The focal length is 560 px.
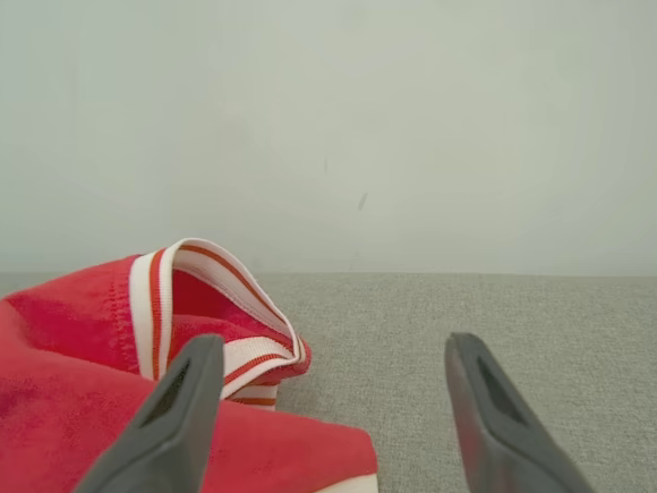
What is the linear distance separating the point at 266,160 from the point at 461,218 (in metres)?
0.19

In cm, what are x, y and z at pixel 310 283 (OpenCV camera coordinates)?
(-1.2, 2.7, 38.7)

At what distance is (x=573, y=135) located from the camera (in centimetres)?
46.3

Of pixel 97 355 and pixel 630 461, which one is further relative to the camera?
pixel 630 461

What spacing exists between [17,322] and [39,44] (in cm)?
43.8

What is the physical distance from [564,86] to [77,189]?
1.539 ft

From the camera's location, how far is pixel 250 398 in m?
0.24

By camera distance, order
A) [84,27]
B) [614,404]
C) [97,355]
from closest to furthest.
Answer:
1. [97,355]
2. [614,404]
3. [84,27]

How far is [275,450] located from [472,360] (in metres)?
0.10

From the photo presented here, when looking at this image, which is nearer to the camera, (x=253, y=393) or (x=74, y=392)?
(x=74, y=392)

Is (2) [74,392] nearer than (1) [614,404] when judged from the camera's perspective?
Yes

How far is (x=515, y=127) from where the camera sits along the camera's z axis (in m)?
0.47

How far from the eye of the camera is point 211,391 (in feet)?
0.32

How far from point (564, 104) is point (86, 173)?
17.76 inches

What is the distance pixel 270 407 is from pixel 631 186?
0.38m

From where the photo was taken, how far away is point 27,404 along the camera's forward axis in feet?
0.49

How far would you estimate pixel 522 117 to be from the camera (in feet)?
1.53

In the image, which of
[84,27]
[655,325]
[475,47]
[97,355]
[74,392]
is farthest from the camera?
[84,27]

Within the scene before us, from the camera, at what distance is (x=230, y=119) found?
20.40 inches

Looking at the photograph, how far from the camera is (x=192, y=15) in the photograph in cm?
48.6

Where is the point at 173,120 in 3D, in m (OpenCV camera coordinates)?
(-0.142, -0.114, 0.529)

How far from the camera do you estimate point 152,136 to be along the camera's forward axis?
54.0 centimetres

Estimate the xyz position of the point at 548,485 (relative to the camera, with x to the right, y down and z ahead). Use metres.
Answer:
(0.029, 0.032, 0.071)
